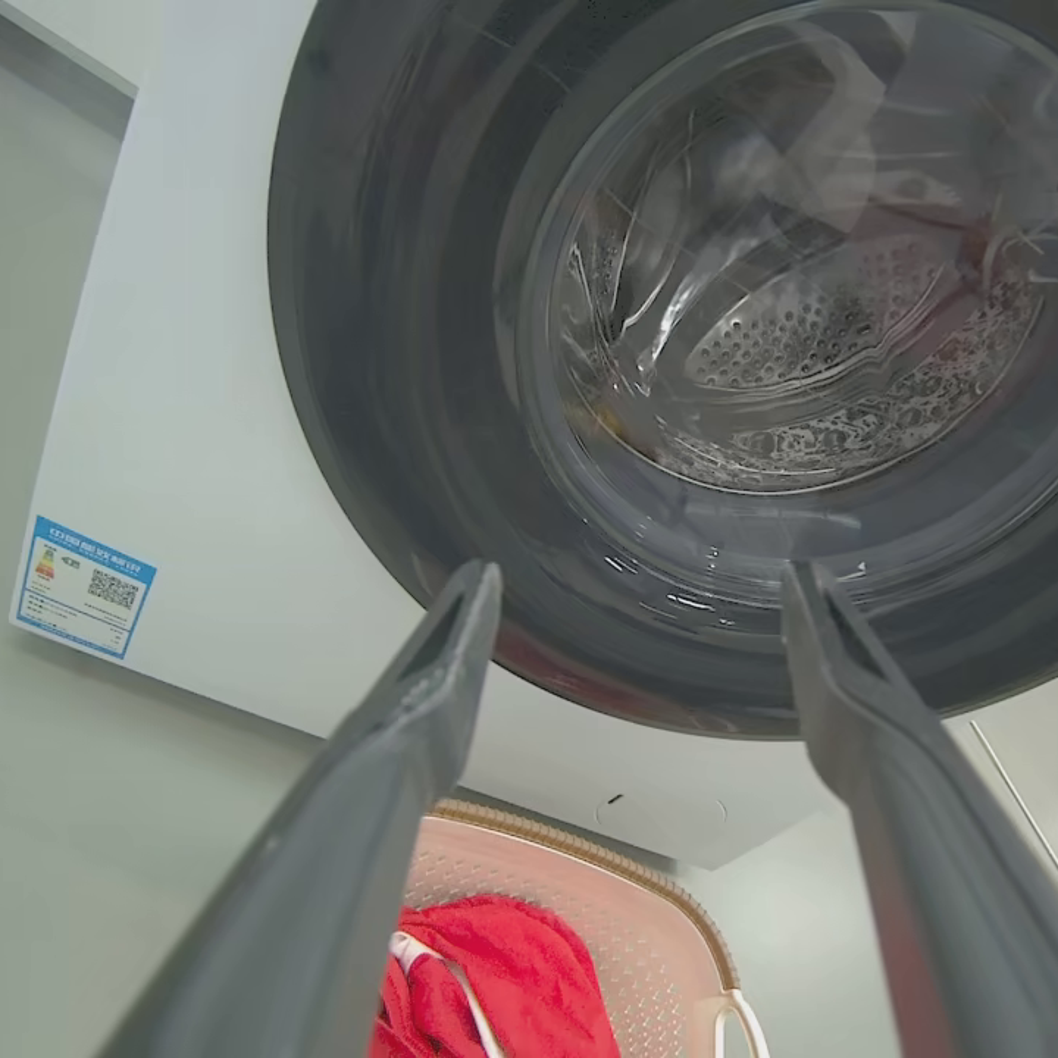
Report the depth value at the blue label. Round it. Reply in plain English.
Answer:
Somewhere near 49 centimeters.
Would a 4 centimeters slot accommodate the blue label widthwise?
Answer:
nope
